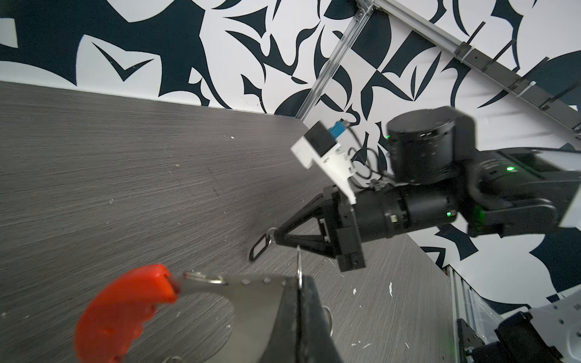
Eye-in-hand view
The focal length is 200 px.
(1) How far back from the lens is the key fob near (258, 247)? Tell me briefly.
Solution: The range from the camera to the key fob near (258, 247) is 31.0 cm.
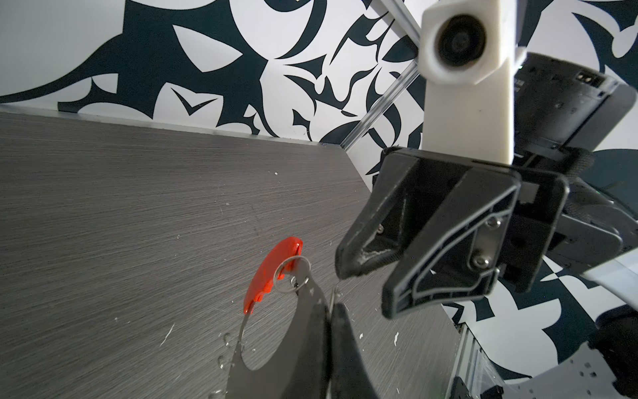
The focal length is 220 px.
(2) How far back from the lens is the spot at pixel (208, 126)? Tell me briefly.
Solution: The range from the camera to the spot at pixel (208, 126) is 52.6 cm.
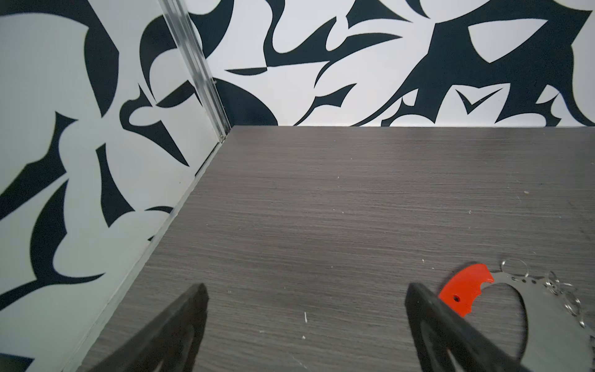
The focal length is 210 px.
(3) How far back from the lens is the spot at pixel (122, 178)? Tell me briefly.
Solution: The range from the camera to the spot at pixel (122, 178) is 34.0 cm.
